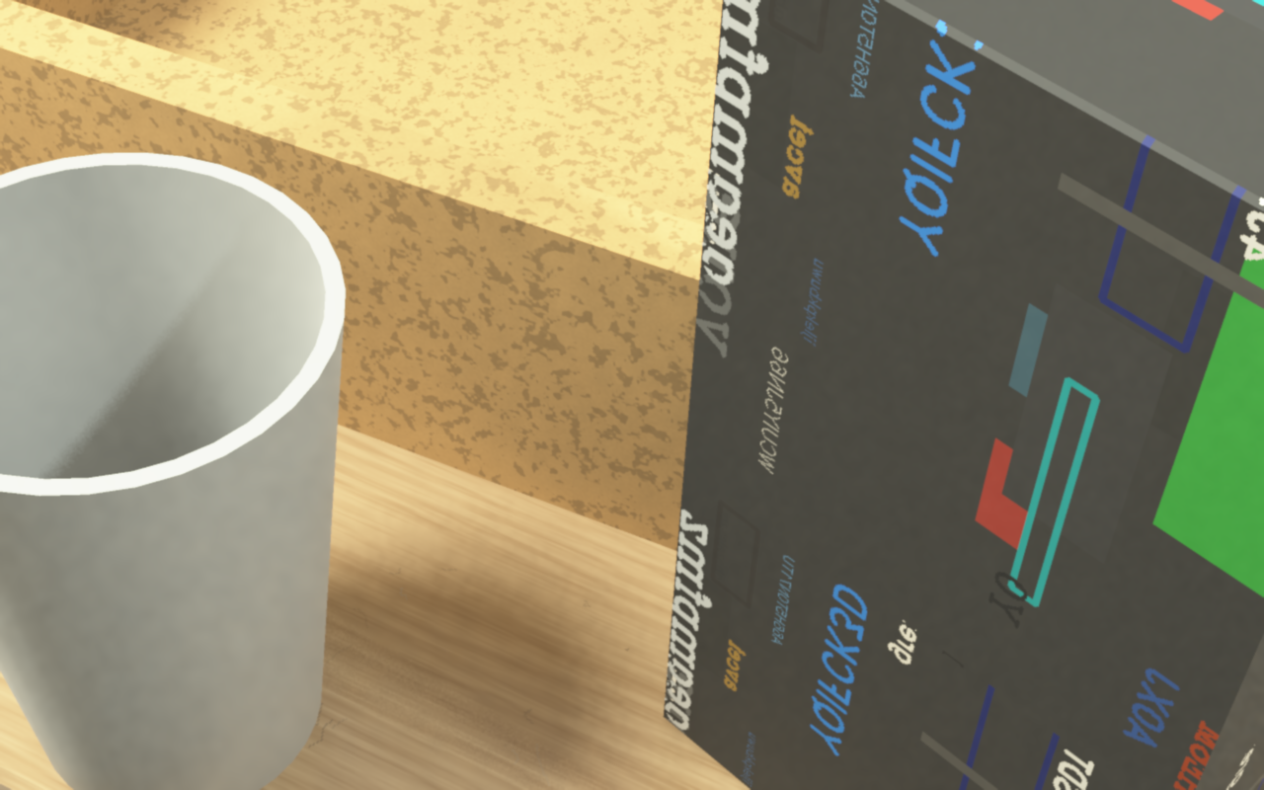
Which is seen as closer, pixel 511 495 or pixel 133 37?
pixel 511 495

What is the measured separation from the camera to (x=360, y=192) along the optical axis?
1.217ft

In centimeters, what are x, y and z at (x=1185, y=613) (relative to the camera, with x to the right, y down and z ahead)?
(7.1, 2.8, 25.2)

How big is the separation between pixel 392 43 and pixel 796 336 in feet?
0.854

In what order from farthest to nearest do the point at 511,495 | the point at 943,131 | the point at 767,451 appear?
1. the point at 511,495
2. the point at 767,451
3. the point at 943,131

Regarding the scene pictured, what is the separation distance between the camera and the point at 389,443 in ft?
1.377

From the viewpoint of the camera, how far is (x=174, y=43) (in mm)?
510

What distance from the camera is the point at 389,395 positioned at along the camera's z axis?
1.341 ft

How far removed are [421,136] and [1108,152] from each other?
0.587 ft

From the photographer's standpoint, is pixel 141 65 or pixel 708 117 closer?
pixel 141 65

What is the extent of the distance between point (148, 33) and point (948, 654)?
0.308 meters

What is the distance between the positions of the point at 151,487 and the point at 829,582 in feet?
0.343

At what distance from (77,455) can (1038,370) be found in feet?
0.611

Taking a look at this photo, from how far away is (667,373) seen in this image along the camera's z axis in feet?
1.207

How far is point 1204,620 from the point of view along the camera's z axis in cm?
25.0

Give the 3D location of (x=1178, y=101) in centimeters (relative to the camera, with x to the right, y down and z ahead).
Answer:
(6.2, -3.3, 22.3)

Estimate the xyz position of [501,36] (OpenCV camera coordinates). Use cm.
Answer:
(-3.4, -9.4, 51.7)

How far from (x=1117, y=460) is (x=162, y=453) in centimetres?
18.8

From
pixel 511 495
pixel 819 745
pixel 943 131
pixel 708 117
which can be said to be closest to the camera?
pixel 943 131

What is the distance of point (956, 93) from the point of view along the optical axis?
0.235 m

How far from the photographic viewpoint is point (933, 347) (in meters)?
0.261

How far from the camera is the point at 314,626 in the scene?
342mm
